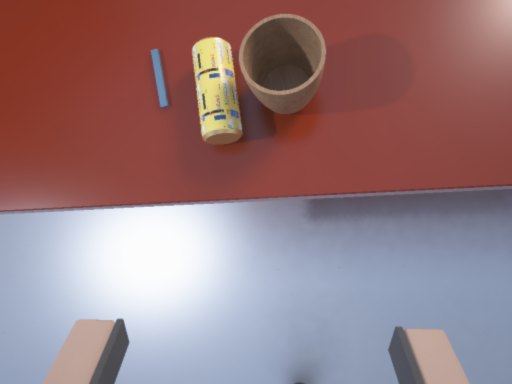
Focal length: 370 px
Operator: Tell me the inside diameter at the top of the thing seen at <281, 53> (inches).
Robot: 3.5 in
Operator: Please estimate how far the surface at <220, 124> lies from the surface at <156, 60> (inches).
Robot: 6.7 in
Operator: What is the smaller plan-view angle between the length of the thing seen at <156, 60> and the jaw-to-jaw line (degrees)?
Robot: 77°
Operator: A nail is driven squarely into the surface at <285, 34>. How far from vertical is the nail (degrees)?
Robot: 85°
